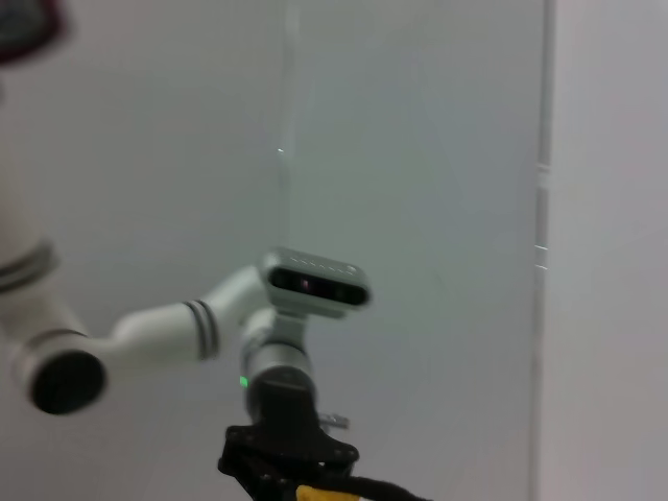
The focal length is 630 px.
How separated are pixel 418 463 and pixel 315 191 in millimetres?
417

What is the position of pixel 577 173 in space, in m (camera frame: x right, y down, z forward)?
(0.327, -0.109, 0.879)

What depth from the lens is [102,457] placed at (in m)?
0.797

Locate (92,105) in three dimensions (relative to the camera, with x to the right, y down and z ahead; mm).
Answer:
(-299, -176, 766)

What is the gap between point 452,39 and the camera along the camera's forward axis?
0.910 m

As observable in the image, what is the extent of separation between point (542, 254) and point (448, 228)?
0.150 metres

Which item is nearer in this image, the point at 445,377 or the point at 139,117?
the point at 139,117

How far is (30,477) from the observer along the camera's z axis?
2.548 feet

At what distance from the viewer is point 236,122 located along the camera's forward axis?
2.692 feet

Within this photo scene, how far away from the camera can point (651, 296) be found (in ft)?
2.446

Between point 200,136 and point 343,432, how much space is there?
1.455ft

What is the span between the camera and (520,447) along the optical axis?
37.57 inches

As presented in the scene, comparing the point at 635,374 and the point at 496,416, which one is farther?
the point at 496,416

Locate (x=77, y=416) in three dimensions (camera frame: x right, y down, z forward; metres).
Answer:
(-0.323, 0.202, 0.784)

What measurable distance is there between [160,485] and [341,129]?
524 millimetres

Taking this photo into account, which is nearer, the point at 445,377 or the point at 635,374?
the point at 635,374

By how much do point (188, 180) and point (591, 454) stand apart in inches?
24.84

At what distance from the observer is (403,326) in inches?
35.34

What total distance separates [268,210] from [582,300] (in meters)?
0.440

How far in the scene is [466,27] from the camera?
916 mm

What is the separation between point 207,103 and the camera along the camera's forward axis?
2.655 feet
